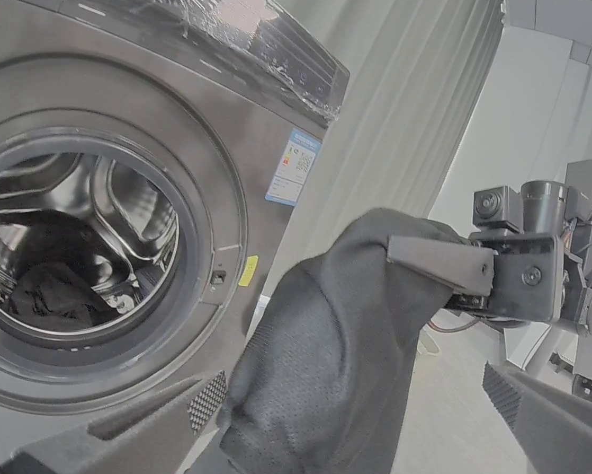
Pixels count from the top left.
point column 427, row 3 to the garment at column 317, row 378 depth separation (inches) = 34.7
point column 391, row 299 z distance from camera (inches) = 4.7
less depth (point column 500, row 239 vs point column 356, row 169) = point column 500, row 239
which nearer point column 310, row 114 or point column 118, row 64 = point column 118, row 64
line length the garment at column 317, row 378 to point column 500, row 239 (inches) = 5.4
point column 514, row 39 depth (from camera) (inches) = 71.7
